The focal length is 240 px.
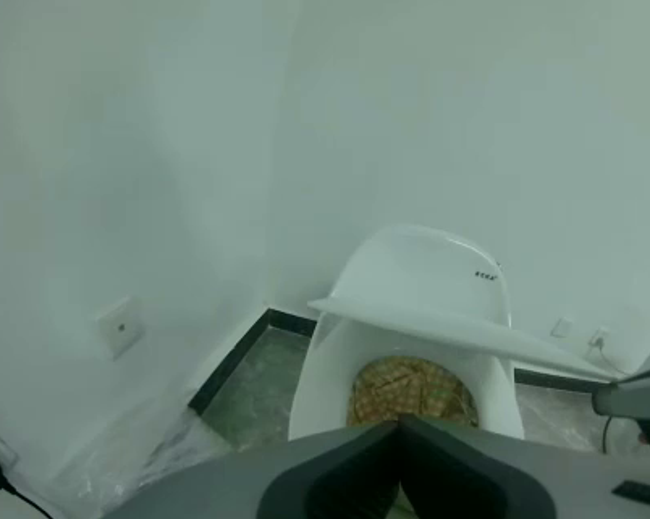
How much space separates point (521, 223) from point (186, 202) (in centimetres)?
90.5

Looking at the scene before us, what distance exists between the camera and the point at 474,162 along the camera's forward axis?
61.4 centimetres

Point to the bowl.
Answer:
[401, 390]

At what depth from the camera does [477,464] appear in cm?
4.6

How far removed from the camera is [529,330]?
687mm

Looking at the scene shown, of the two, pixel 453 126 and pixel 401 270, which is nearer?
pixel 401 270

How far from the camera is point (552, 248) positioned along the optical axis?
0.589m

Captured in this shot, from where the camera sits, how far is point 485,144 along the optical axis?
0.588 meters

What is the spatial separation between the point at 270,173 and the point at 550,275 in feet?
3.316

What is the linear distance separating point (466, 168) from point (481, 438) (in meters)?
0.747

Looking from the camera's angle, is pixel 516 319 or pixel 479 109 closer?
pixel 479 109

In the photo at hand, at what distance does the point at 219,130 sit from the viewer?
21.96 inches

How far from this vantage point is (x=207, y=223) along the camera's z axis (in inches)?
24.04

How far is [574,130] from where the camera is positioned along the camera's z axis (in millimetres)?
473

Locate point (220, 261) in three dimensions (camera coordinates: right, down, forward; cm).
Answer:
(-28.8, -0.1, 68.8)

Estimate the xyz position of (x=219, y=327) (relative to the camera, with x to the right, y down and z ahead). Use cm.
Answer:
(-32.4, 19.2, 72.0)

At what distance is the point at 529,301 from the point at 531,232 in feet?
0.869
